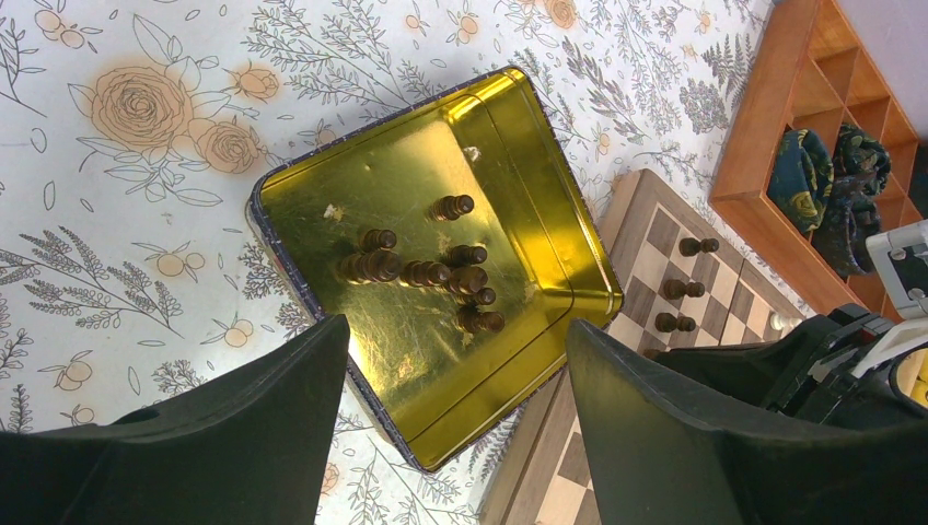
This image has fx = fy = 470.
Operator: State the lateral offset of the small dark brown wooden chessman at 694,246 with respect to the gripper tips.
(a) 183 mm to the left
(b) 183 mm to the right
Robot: b
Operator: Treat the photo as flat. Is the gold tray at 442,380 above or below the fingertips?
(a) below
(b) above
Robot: a
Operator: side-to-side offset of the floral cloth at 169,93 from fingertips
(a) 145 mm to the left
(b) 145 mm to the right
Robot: a
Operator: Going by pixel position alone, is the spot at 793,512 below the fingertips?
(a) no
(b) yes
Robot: b
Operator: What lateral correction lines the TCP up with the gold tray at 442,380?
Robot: 13 mm to the left
